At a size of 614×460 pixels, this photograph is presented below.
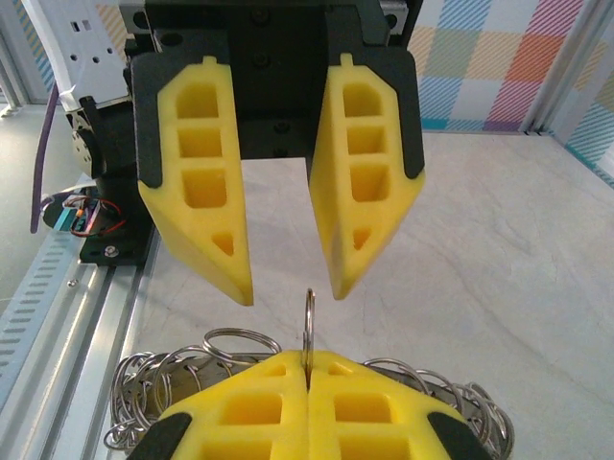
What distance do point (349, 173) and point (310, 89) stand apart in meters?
0.050

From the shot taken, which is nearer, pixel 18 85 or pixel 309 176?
pixel 309 176

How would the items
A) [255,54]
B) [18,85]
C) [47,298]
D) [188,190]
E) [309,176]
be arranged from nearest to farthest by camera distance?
1. [188,190]
2. [255,54]
3. [309,176]
4. [47,298]
5. [18,85]

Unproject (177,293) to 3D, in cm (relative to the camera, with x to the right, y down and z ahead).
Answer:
(-13.0, 6.5, 39.1)

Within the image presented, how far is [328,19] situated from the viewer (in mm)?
108

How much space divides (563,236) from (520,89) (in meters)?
0.407

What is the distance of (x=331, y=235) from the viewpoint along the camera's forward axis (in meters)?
0.110

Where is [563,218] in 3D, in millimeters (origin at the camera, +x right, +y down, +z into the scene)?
(381, -19, 545)

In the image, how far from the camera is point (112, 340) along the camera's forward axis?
1.134 ft

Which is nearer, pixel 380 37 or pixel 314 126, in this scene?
pixel 380 37

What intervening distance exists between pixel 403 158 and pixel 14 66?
77.4cm

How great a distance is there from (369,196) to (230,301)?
306 millimetres

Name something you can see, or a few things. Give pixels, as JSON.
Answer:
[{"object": "small rings", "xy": [198, 375]}]

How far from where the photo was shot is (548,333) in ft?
1.289

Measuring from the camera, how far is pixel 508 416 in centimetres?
32.4

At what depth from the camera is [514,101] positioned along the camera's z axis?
0.789 m

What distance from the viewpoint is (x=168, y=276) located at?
406 mm

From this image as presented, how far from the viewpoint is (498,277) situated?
44.6cm
